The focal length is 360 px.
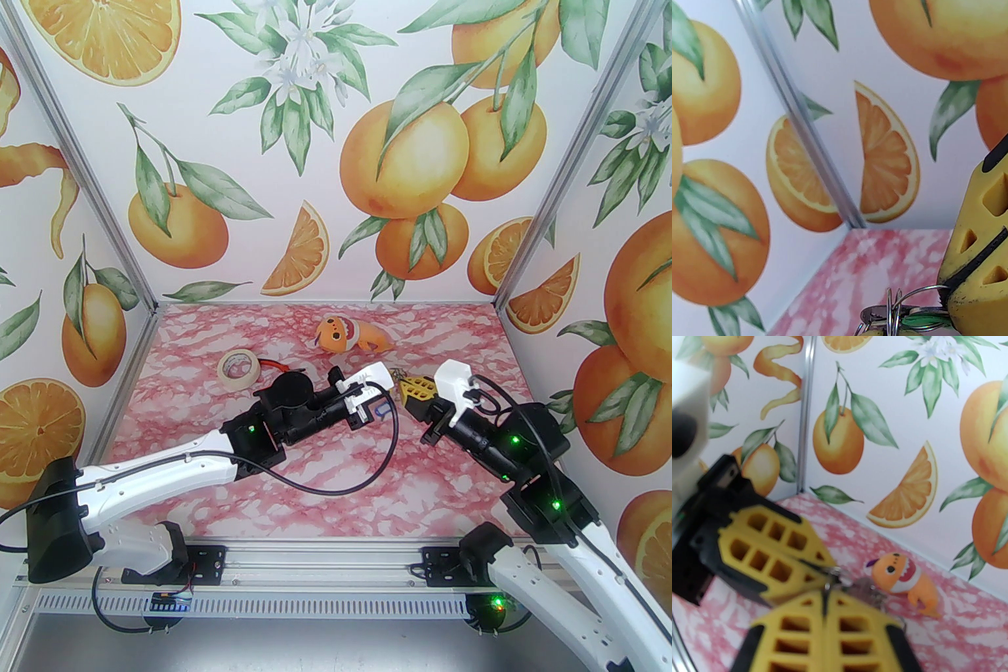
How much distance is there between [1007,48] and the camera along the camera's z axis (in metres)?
0.481

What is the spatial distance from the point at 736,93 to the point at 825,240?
384 mm

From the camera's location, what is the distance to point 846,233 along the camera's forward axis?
0.864 meters

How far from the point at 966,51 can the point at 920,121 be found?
0.165 m

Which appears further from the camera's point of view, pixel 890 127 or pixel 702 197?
pixel 890 127

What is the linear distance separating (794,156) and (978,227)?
0.723m

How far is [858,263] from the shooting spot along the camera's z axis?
28.84 inches

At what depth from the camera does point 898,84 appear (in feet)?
2.060

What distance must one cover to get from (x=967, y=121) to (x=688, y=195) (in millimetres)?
508

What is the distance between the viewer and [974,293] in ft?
0.232

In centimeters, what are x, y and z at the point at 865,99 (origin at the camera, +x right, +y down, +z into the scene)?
(4.7, -13.1, 68.7)

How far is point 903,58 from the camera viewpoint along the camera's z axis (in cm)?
59.4

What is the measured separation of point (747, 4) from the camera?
69.0cm

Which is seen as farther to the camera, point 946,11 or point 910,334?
point 946,11

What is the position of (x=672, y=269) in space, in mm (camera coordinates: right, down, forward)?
(-298, 174, 559)

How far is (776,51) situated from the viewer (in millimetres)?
736

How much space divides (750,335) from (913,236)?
39.6cm

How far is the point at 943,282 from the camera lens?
80 millimetres

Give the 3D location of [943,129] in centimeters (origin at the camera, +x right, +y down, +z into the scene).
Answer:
(18.3, -7.0, 62.8)

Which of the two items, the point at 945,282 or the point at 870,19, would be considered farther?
the point at 870,19

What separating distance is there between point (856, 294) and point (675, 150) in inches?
16.59

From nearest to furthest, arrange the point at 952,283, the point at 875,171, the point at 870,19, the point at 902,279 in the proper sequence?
the point at 952,283 < the point at 870,19 < the point at 902,279 < the point at 875,171

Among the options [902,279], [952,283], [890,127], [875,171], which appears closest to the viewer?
[952,283]
